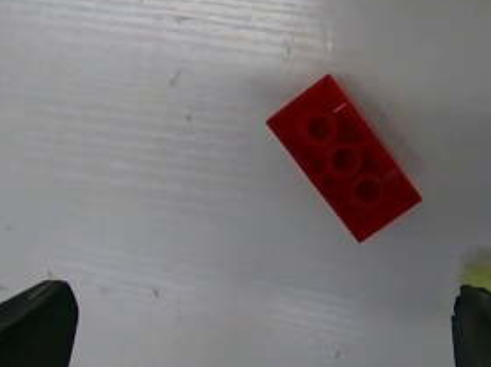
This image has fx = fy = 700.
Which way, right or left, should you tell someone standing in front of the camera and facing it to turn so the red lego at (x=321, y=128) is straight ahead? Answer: left
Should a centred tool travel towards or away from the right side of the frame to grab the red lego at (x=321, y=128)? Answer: towards
